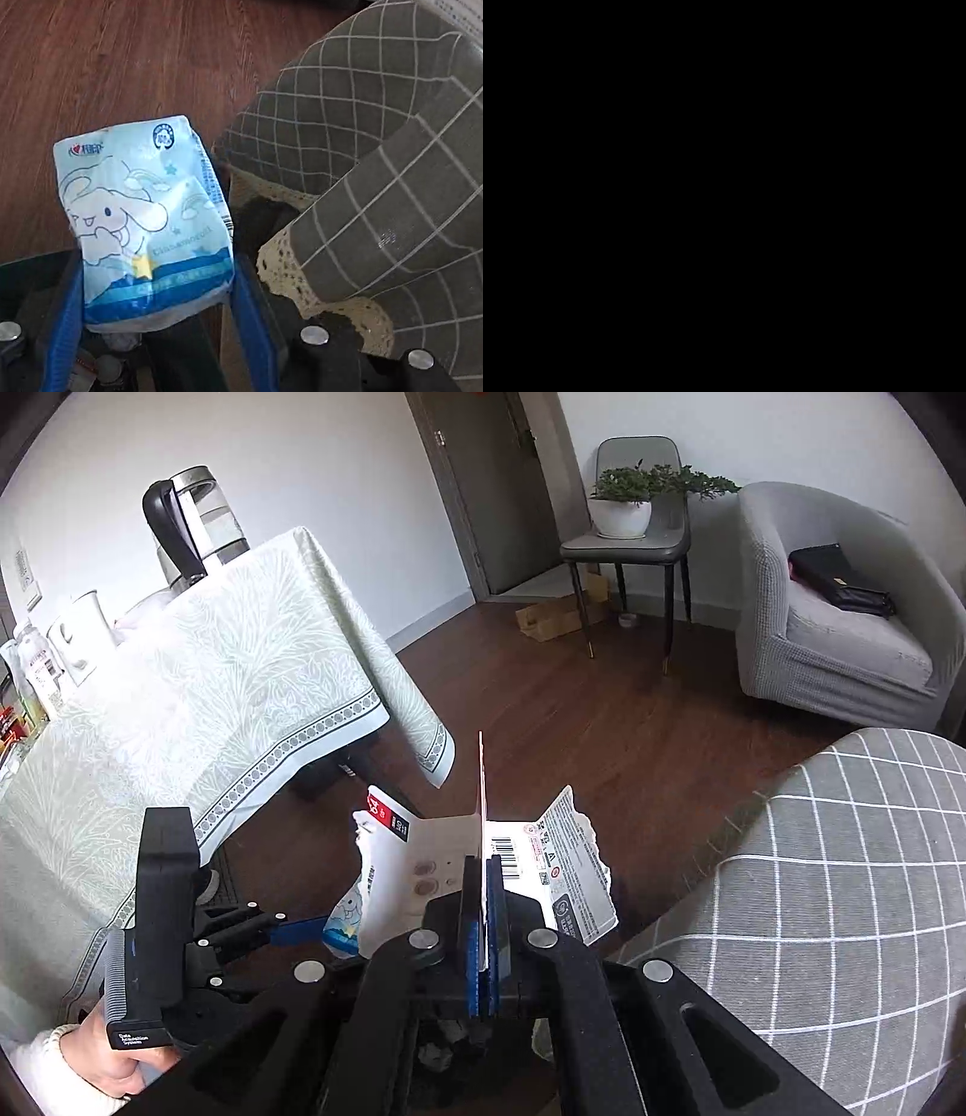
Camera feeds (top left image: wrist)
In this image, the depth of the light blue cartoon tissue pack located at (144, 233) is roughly 11.5 cm.
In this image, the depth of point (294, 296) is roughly 26.6 cm.
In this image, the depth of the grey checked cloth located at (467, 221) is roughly 17.6 cm.
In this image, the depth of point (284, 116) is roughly 45.1 cm.
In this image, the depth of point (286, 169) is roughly 48.5 cm.
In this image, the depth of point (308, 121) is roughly 42.2 cm.
